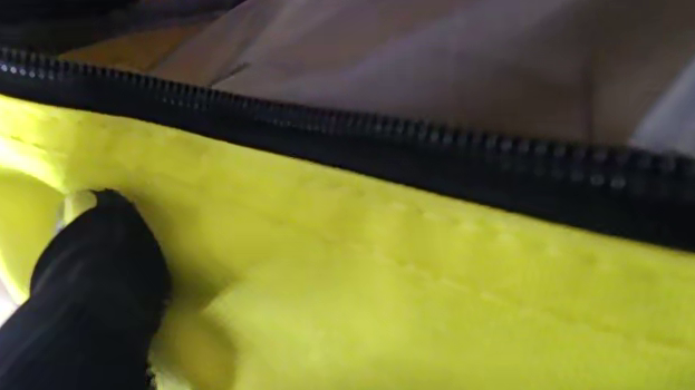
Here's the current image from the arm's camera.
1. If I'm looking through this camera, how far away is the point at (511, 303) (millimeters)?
87
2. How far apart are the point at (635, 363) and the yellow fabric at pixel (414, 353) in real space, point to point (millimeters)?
27
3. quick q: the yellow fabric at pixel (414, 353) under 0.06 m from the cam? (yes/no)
No
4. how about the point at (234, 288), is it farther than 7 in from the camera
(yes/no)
No
